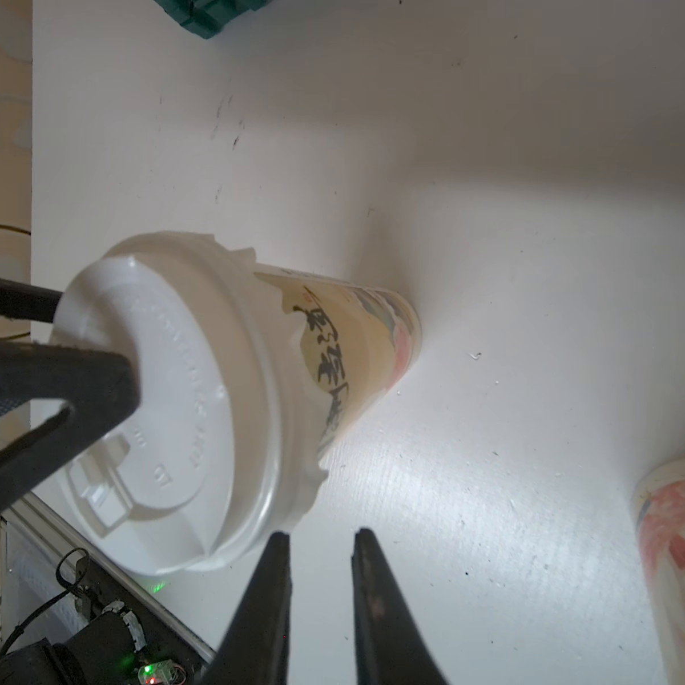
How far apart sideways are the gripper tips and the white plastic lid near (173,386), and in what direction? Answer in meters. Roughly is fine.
Left by 0.04m.

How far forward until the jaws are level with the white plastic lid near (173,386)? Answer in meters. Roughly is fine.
0.02m.

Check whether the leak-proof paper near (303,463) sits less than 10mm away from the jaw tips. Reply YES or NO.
NO.

